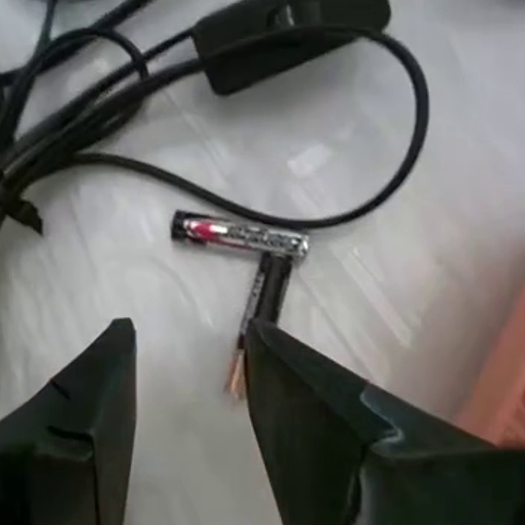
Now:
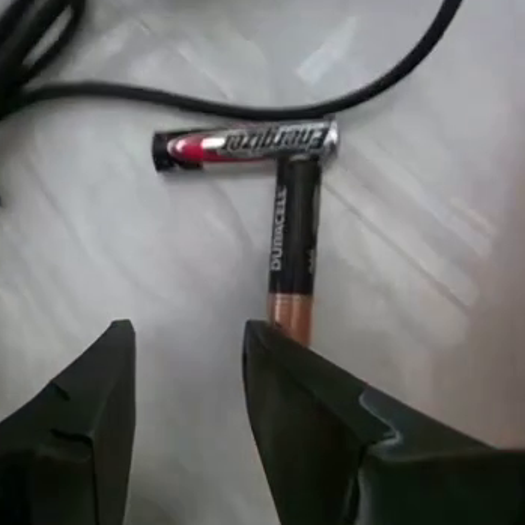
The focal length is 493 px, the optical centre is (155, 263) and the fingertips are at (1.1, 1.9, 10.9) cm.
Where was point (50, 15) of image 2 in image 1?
[125, 99]
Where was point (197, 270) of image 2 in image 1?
[186, 319]
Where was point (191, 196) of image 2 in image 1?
[193, 263]
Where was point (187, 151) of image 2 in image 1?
[197, 230]
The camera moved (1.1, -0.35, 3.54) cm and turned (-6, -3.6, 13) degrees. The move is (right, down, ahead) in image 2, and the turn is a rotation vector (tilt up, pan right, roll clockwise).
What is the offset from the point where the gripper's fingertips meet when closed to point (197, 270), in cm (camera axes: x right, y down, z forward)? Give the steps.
Same point in image 1: (186, 319)
Lens distortion: small
With the camera's turn undone = (186, 319) rotated by (6, 3.6, -13) degrees = (223, 256)
Disparity in x = 223 − 197 = 26 px
Pixels from centre = 223 − 155 = 68 px
Depth = (focal length × move right − pixels from centre × move ahead) ÷ disparity = (493 × 1.1 − 68 × 3.54) ÷ 26 = (542.3 − 240.72) ÷ 26 = 301.58 ÷ 26 = 11.6 cm
Right of the camera = (x − centre x) × depth ÷ focal length = (197 − 155) × 11.6 ÷ 493 = 1.0 cm
Down from the camera = (y − centre y) × depth ÷ focal length = (270 − 263) × 11.6 ÷ 493 = 0.2 cm
From the fingertips = (right, down, depth) − fingertips = (1.0, 0.2, 11.6) − (1.1, 1.9, 10.9) = (-0.1, -1.7, 0.7) cm
Between the fingers? maybe
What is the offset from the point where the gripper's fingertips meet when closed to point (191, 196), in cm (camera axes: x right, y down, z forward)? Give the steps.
Same point in image 1: (193, 263)
Lens distortion: small
With the camera's turn undone = (193, 263) rotated by (6, 3.6, -13) degrees = (218, 199)
Disparity in x = 218 − 191 = 27 px
Pixels from centre = 218 − 155 = 63 px
Depth = (focal length × move right − pixels from centre × move ahead) ÷ disparity = (493 × 1.1 − 63 × 3.54) ÷ 27 = (542.3 − 223.02) ÷ 27 = 319.28 ÷ 27 = 11.8 cm
Right of the camera = (x − centre x) × depth ÷ focal length = (191 − 155) × 11.8 ÷ 493 = 0.9 cm
Down from the camera = (y − centre y) × depth ÷ focal length = (196 − 263) × 11.8 ÷ 493 = -1.6 cm
From the fingertips = (right, down, depth) − fingertips = (0.9, -1.6, 11.8) − (1.1, 1.9, 10.9) = (-0.2, -3.5, 0.9) cm
Between the fingers? no
